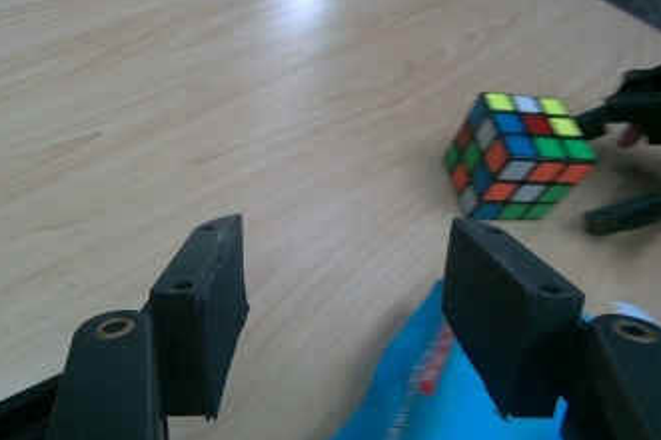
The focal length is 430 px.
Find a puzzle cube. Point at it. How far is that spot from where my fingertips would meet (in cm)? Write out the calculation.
Where the fingertips would meet: pixel (345, 261), depth ≈ 11.2 cm
Puzzle cube: pixel (518, 159), depth ≈ 23.4 cm
Forward = object depth − fingertip depth = 23.4 − 11.2 = 12.2 cm
Right of the fingertips ≈ 10.6 cm
Down from the fingertips ≈ -4.8 cm
Total distance = √(forward² + right² + down²) = √(12.2² + 10.6² + (-4.8)²) = 16.9 cm
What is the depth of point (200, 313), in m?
0.07
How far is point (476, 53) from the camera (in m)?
0.39
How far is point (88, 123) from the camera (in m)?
0.28
